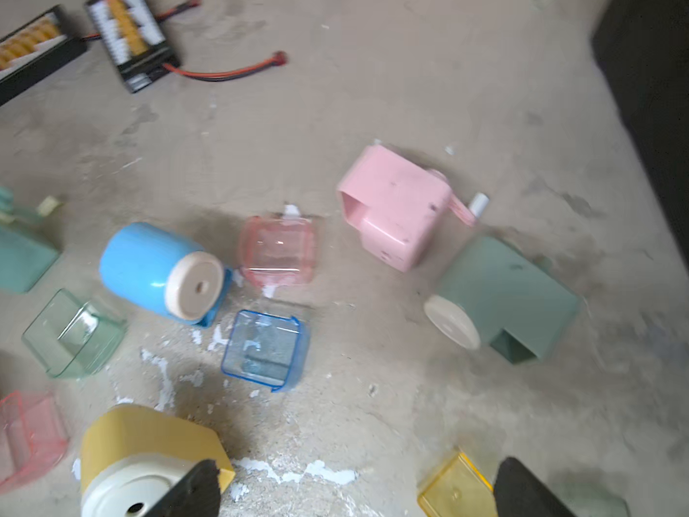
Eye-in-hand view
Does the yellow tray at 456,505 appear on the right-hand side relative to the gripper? yes
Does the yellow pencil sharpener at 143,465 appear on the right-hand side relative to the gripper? no
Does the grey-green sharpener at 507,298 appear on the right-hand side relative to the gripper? yes
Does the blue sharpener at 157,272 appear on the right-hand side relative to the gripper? no
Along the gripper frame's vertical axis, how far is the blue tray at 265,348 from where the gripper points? down: 83 mm
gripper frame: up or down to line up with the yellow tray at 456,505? down
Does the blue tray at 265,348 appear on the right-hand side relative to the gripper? no
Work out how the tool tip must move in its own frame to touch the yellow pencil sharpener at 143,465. left: 121 mm, down: 77 mm, forward: 62 mm
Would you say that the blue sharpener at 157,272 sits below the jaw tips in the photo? no
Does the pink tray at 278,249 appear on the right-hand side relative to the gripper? no
